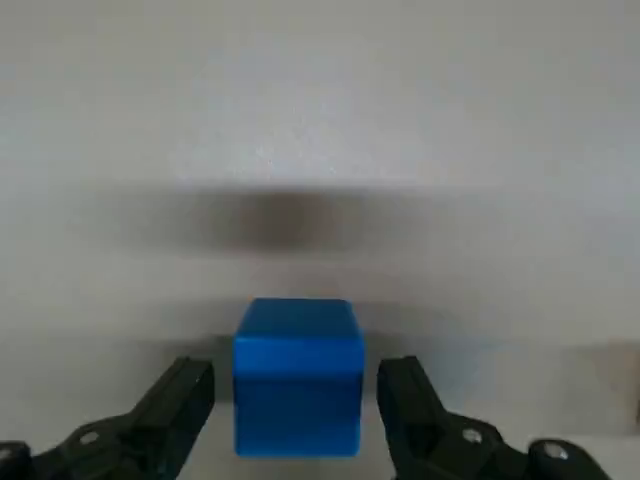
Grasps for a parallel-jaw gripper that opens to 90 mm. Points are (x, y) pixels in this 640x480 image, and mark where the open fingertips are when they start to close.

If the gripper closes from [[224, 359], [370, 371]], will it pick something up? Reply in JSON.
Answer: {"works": true}

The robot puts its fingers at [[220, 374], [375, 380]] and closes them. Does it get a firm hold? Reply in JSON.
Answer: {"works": true}

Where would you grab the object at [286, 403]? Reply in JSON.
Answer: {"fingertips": [[218, 359], [376, 365]]}

